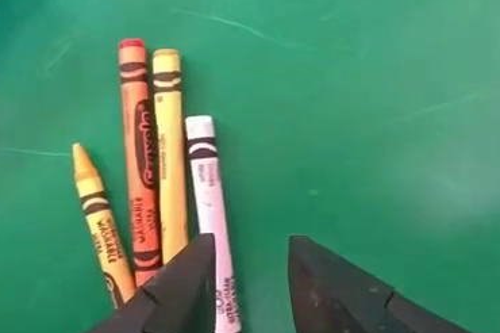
The vertical direction in the picture that takes the yellow crayon seen at (88, 180) to the white crayon seen at (199, 123) is up.
The photo shows the yellow crayon seen at (88, 180), relative to the white crayon seen at (199, 123), on the left.
